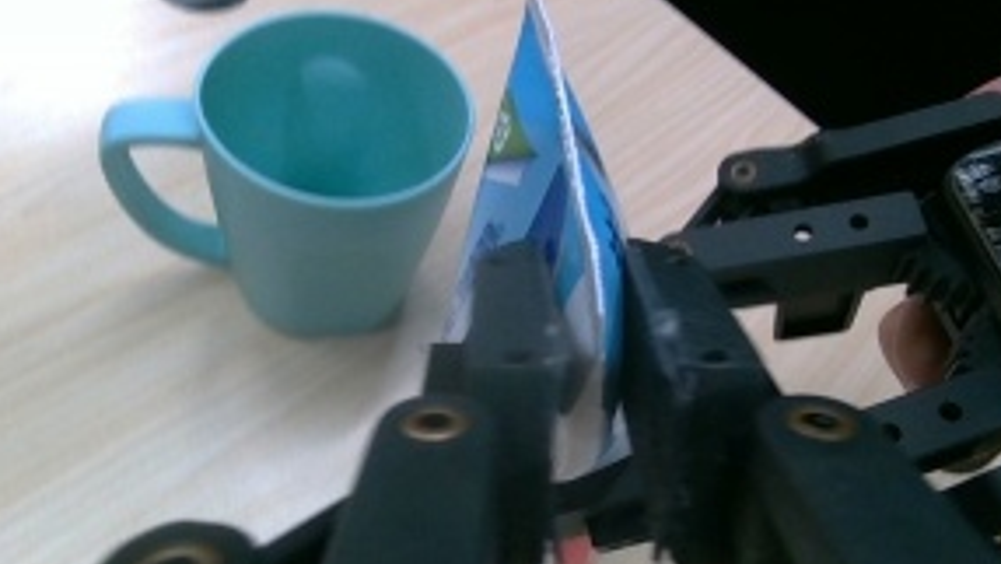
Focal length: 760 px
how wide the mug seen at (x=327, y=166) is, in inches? roughly 3.5 inches
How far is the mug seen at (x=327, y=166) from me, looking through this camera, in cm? I'd say 31.3 centimetres.
